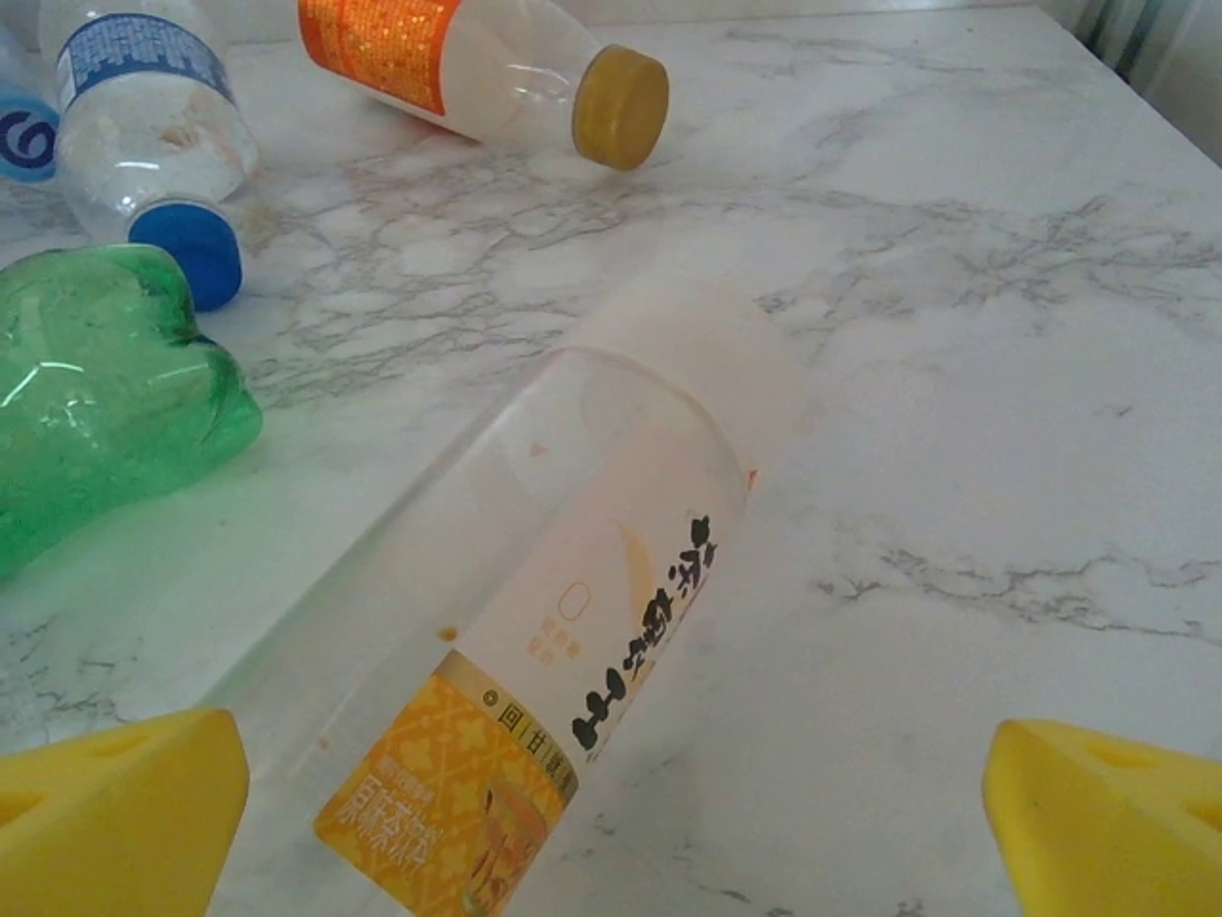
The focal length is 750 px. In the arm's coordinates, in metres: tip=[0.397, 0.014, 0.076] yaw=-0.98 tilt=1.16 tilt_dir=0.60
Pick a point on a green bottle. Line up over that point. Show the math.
Green bottle: at (125, 405)
Where the gripper would land: (624, 880)
Gap right in the image ≈ -0.109 m
Gap up in the image ≈ 0.084 m
Image right, in the arm's axes = (cos(yaw), sin(yaw)) = (cos(-0.98), sin(-0.98)) = (0.557, -0.830)
Image up, in the arm's axes = (-sin(yaw), cos(yaw)) = (0.830, 0.557)
Move = gap right * image right + gap up * image up = -0.109 * (0.557, -0.830) + 0.084 * (0.830, 0.557) = (0.009, 0.137) m
Goal = tip + move = (0.397, 0.014) + (0.009, 0.137) = (0.406, 0.151) m
Length of the move = sqrt(0.009^2 + 0.137^2) = 0.137 m
Lined up before moving (within 0.02 m)? 0.137 >= 0.02, so no
